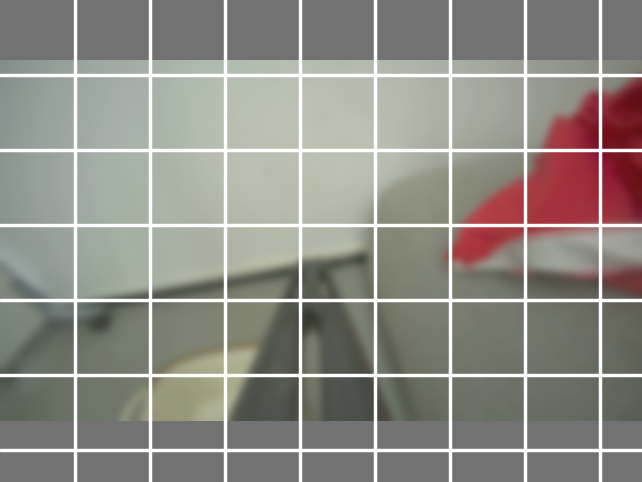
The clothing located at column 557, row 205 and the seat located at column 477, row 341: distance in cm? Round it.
Approximately 14 cm
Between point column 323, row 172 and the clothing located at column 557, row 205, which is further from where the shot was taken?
Point column 323, row 172
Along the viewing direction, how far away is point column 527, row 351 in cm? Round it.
Approximately 21 cm
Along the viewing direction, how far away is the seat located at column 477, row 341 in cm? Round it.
Approximately 24 cm
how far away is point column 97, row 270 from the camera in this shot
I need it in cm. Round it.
Approximately 81 cm
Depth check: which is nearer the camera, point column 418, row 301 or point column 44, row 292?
Point column 418, row 301
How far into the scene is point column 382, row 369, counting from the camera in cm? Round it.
Approximately 54 cm
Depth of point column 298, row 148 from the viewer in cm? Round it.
Approximately 59 cm
